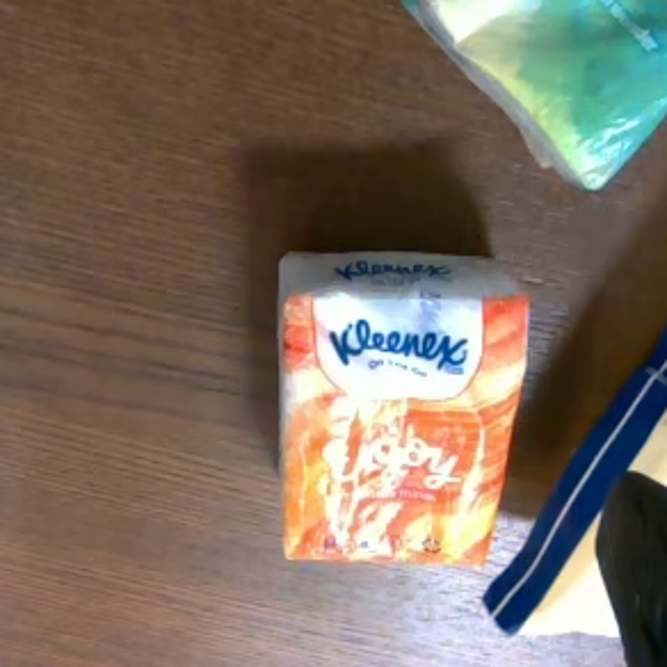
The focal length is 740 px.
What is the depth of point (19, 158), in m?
0.174
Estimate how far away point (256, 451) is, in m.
0.203
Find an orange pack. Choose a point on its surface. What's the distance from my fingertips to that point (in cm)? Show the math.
Where the fingertips would meet: at (236, 519), depth ~ 9.5 cm
Orange pack: at (405, 323), depth ~ 15.4 cm
Ahead = object depth - fingertip depth = 15.4 - 9.5 = 5.9 cm
Right of the fingertips ~ 3.5 cm
Down from the fingertips ~ -2.0 cm
Straight-line distance = sqrt(ahead**2 + right**2 + down**2) = sqrt(5.9**2 + 3.5**2 + (-2.0)**2) = 7.1 cm
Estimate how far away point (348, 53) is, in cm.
16.3
